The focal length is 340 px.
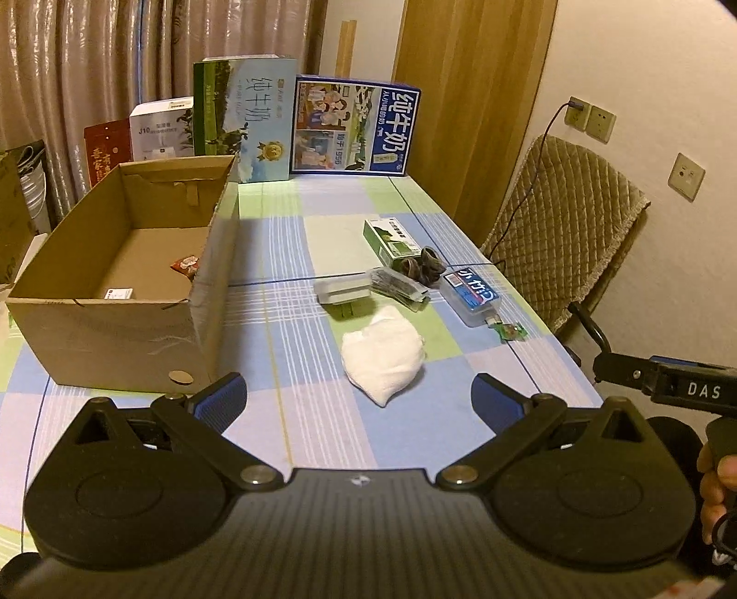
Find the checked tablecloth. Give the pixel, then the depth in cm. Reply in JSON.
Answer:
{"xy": [286, 221], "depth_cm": 59.3}

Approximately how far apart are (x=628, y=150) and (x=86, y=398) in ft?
3.798

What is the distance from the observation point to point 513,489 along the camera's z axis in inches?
2.03

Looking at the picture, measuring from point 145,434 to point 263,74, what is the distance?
663mm

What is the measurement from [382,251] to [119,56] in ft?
4.963

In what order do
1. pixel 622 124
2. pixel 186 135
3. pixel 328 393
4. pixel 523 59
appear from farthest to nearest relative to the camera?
pixel 523 59, pixel 622 124, pixel 186 135, pixel 328 393

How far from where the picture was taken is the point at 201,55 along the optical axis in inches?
44.24

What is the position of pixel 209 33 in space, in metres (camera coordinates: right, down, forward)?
(-0.653, -1.119, 1.067)

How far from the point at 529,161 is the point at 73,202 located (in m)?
1.986

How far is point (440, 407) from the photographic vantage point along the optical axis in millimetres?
347

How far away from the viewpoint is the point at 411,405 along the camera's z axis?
0.345 meters

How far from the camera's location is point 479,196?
108.4cm

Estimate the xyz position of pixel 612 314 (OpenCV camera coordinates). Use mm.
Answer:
(703, 64, 766)

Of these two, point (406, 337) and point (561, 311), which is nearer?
point (406, 337)

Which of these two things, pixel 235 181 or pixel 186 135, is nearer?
pixel 235 181

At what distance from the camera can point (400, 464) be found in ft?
0.954

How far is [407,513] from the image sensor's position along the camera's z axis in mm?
50

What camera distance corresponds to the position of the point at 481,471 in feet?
0.197
